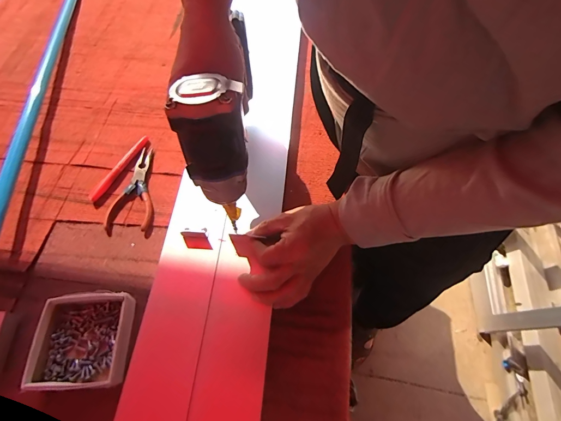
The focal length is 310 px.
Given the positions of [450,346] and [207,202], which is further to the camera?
[450,346]

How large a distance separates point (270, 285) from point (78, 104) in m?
0.486

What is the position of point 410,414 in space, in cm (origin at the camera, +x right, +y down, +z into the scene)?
(39.3, 61.5, 93.3)

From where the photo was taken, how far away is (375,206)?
341 mm

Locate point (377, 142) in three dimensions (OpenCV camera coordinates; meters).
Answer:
(0.104, -0.073, 0.331)

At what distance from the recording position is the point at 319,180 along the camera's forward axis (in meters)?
0.483

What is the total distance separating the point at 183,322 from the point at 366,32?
0.350 meters

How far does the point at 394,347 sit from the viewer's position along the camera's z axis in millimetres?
1003

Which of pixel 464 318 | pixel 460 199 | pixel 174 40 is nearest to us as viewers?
pixel 460 199

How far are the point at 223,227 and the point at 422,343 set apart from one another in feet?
2.921

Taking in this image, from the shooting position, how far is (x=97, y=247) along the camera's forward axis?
0.442 meters

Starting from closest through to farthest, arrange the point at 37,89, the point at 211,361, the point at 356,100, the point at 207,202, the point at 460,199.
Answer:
the point at 460,199 < the point at 356,100 < the point at 211,361 < the point at 207,202 < the point at 37,89

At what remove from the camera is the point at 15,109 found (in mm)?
544

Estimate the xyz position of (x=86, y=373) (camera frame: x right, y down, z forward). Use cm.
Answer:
(-23.0, 19.3, 36.8)

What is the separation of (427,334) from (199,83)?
106.6cm

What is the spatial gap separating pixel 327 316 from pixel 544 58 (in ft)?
1.083

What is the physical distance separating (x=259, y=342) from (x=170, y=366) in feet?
0.334

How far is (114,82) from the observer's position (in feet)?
1.895

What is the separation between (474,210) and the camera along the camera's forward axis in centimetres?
26.5

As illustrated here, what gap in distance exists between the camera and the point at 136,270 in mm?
428

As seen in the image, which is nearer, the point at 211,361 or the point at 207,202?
the point at 211,361

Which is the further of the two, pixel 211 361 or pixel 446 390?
pixel 446 390

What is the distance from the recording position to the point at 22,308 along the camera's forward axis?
40.4 centimetres
